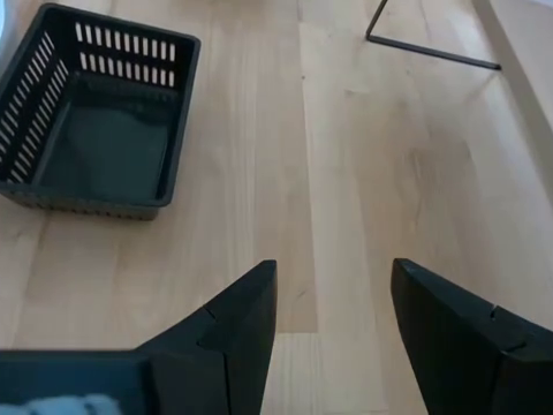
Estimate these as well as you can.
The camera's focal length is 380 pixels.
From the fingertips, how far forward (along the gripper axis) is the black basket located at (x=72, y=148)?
Close to 17.8 cm.
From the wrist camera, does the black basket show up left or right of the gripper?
From what I can see, left.
